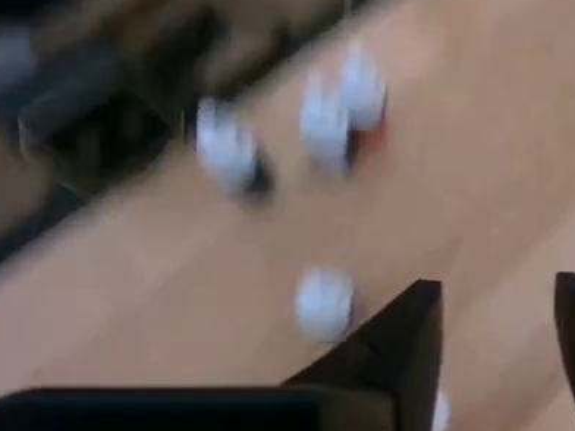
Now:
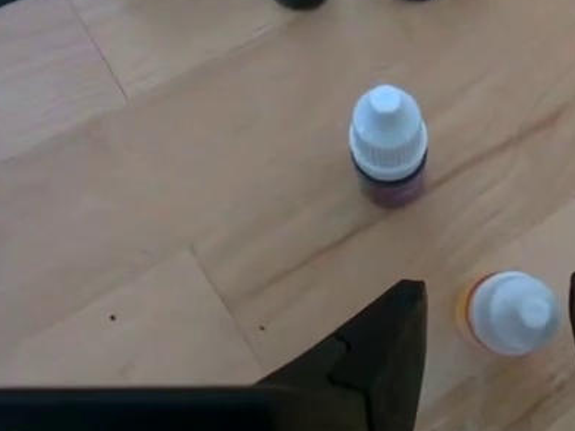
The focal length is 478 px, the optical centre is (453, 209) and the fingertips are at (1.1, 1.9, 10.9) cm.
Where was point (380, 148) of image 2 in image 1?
[318, 308]
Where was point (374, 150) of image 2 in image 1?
[314, 311]
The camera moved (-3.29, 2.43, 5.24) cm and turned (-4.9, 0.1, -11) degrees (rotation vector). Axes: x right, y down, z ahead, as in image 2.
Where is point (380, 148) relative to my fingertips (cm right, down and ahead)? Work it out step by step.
Match in image 1: (318, 308)
Lens distortion: small
Corrected for the turn = (318, 308) rotated by (4.9, -0.1, 11) degrees = (306, 239)
Disparity in y = 239 - 148 = 91 px
Pixels from centre = 239 - 209 = 30 px
Depth = (focal length · move down - pixels from centre · move ahead) / disparity = (478 · 2.43 - 30 · 5.24) / 91 = (1161.54 - 157.2) / 91 = 1004.34 / 91 = 11.0 cm
Right of the camera = (x - centre x) · depth / focal length = (380 - 453) · 11.0 / 478 = -1.7 cm
Down from the camera = (y - centre y) · depth / focal length = (148 - 209) · 11.0 / 478 = -1.4 cm
From the fingertips = (right, down, depth) - fingertips = (-1.7, -1.4, 11.0) - (1.1, 1.9, 10.9) = (-2.8, -3.3, 0.1) cm
Between the fingers? no
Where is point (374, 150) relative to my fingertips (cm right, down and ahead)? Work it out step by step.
Match in image 1: (314, 311)
Lens distortion: small
Corrected for the turn = (314, 311) rotated by (4.9, -0.1, 11) degrees = (302, 241)
Disparity in y = 241 - 150 = 91 px
Pixels from centre = 241 - 209 = 32 px
Depth = (focal length · move down - pixels from centre · move ahead) / disparity = (478 · 2.43 - 32 · 5.24) / 91 = (1161.54 - 167.68) / 91 = 993.86 / 91 = 10.9 cm
Right of the camera = (x - centre x) · depth / focal length = (374 - 453) · 10.9 / 478 = -1.8 cm
Down from the camera = (y - centre y) · depth / focal length = (150 - 209) · 10.9 / 478 = -1.3 cm
From the fingertips = (right, down, depth) - fingertips = (-1.8, -1.3, 10.9) - (1.1, 1.9, 10.9) = (-2.9, -3.2, 0.0) cm
Between the fingers? no
